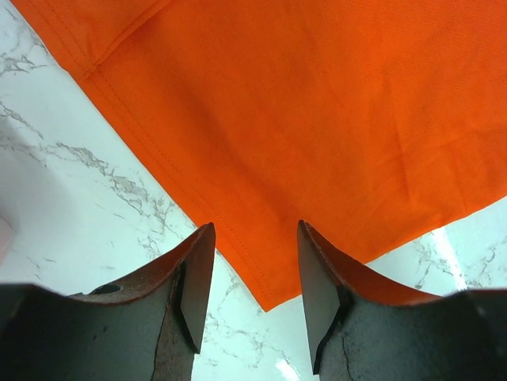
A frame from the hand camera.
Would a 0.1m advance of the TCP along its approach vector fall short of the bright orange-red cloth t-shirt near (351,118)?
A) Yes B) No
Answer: B)
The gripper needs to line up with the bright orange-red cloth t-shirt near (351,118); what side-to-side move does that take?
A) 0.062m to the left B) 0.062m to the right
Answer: B)
